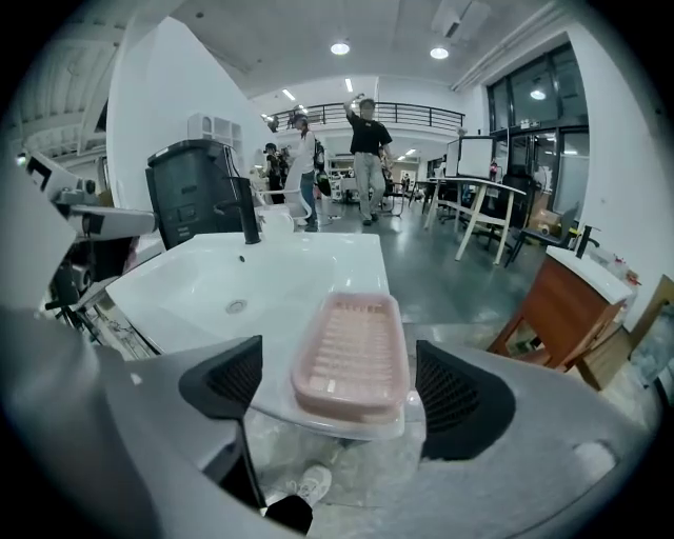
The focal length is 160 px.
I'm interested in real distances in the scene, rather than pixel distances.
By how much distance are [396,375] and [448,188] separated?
3.01 meters

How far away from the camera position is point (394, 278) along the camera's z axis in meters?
1.07

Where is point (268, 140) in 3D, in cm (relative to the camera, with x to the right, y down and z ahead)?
(-166.6, -300.9, 304.3)

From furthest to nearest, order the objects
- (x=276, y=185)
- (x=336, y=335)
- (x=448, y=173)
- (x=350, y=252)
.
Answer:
(x=276, y=185) → (x=448, y=173) → (x=350, y=252) → (x=336, y=335)

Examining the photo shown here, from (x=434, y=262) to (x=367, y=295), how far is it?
1.32m

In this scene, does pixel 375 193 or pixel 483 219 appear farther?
pixel 375 193

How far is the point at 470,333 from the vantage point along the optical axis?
662mm

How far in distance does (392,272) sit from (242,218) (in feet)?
3.33

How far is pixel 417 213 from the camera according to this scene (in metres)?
3.12

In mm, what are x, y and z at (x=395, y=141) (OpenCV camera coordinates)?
(1956, -4234, 4418)

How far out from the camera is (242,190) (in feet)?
1.12

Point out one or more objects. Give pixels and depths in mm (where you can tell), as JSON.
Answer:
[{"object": "pink ribbed soap dish", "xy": [350, 352], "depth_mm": 126}, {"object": "white sink", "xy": [211, 284]}]

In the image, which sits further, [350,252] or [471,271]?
[471,271]

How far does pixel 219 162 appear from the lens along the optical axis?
855 millimetres

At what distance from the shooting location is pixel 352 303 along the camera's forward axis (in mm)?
176

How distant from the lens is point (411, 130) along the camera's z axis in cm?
383.8

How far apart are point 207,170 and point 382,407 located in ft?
4.38

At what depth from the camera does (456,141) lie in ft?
3.88
